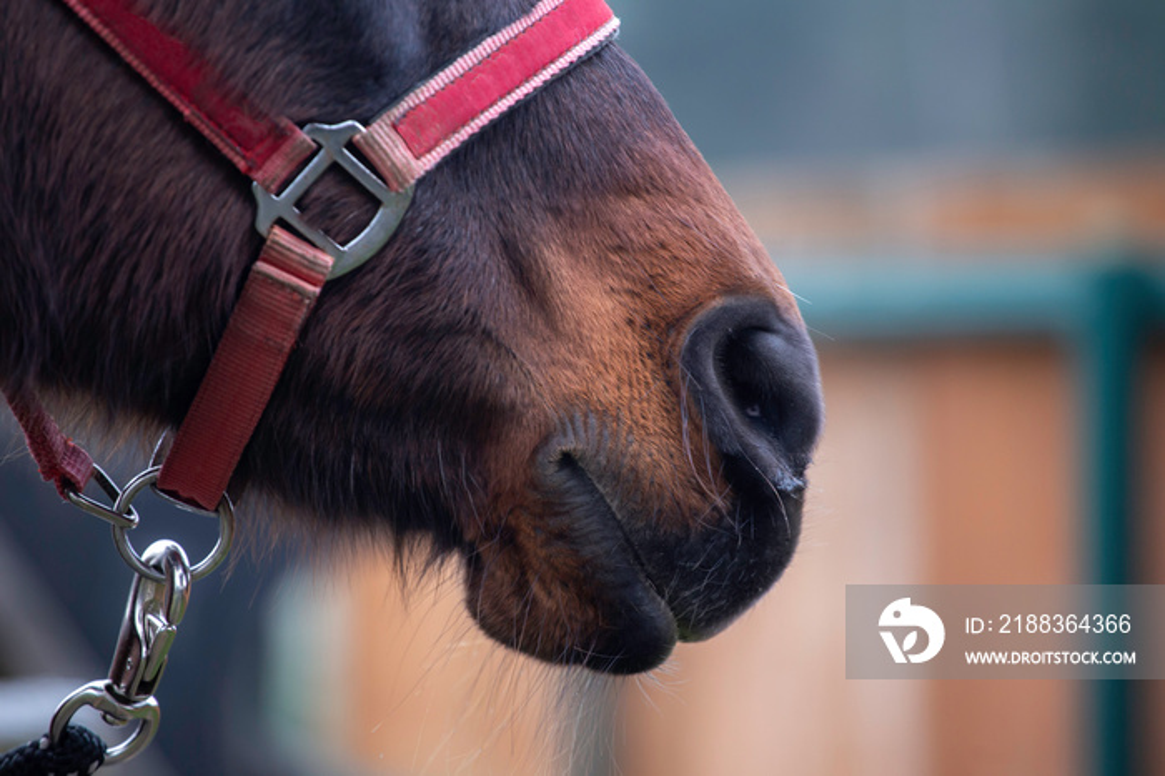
Input: Estimate the camera's range to the metal ring @ (200, 565). In inches, please.
Output: 27.8
Input: Depth of the red nylon strap @ (245, 370) from the viewer? In inches, please.
Output: 26.1
Input: What's the camera's distance to the metal halter buckle @ (313, 174)? In inches, please.
Output: 25.5
Input: For this image, determine the depth of the point at (435, 184). In inches, please.
Output: 26.2
